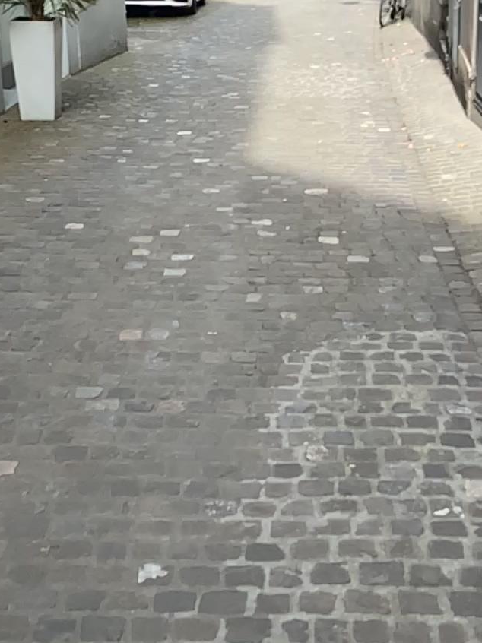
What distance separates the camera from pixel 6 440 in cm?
350

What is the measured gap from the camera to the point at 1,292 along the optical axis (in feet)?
15.4

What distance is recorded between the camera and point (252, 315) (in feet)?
14.7

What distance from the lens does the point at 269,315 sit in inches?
177

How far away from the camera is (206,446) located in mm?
3477

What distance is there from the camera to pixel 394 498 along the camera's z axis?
3.18 m
